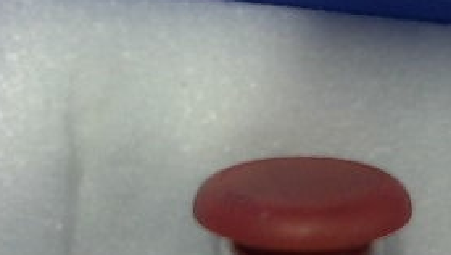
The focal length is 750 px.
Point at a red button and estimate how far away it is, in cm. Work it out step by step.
Pixel: (302, 202)
Opposite edges: (195, 204), (408, 204)
Apparent size = 408 - 195 = 213 px
Physical size ≈ 4.0 cm
Distance = focal length × physical size / apparent size = 750 × 4.0 / 213 = 14.1 cm
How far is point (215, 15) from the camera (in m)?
0.152
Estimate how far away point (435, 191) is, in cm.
15.7
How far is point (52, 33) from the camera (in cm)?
15.0
